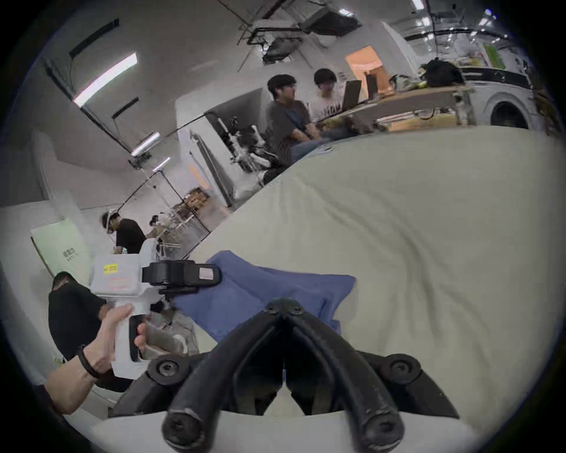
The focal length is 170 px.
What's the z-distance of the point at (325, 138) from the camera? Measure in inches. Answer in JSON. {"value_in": 45.2}
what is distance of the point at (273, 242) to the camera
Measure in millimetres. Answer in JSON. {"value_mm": 413}
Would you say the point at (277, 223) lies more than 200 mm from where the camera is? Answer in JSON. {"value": true}
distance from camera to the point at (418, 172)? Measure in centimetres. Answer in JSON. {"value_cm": 30.9}
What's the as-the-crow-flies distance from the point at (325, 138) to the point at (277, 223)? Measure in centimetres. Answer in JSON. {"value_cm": 100.4}
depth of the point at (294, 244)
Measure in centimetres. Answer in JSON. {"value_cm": 36.0}
